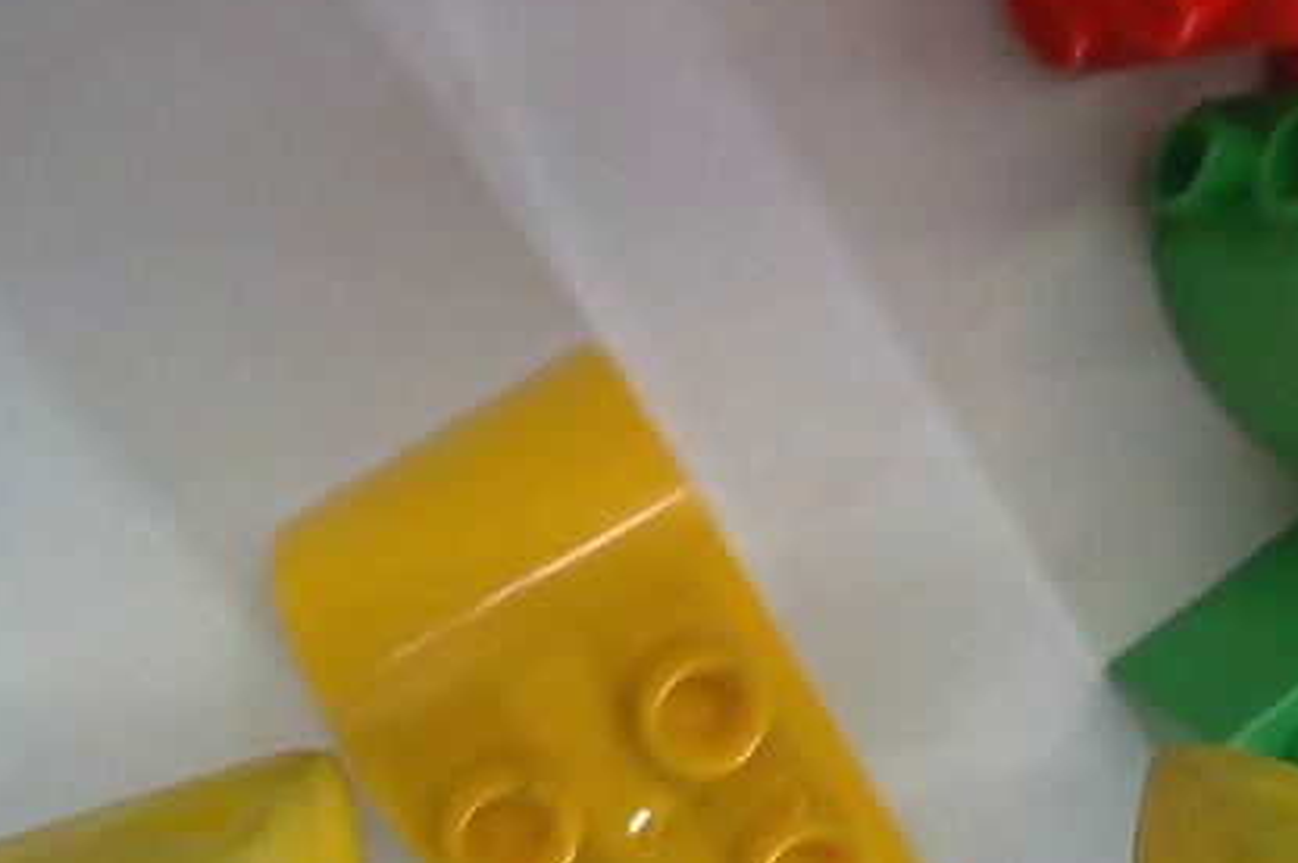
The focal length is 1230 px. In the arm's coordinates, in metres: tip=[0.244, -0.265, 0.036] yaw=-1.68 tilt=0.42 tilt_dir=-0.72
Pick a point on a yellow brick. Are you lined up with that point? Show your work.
Yellow brick: pixel (602, 858)
Where the gripper would land: (747, 812)
Error right in the image ≈ -0.011 m
Error up in the image ≈ 0.001 m
Image right, in the arm's axes = (cos(yaw), sin(yaw)) = (cos(-1.68), sin(-1.68)) = (-0.109, -0.994)
Image up, in the arm's axes = (-sin(yaw), cos(yaw)) = (0.994, -0.109)
Move = error right · image right + error up · image up = -0.011 · (-0.109, -0.994) + 0.001 · (0.994, -0.109) = (0.002, 0.011) m
New position = tip + move = (0.244, -0.265) + (0.002, 0.011) = (0.246, -0.254) m
Length of the move = √(0.002² + 0.011²) = 0.011 m
Lined up (within 0.02 m)? 0.011 < 0.02, so yes
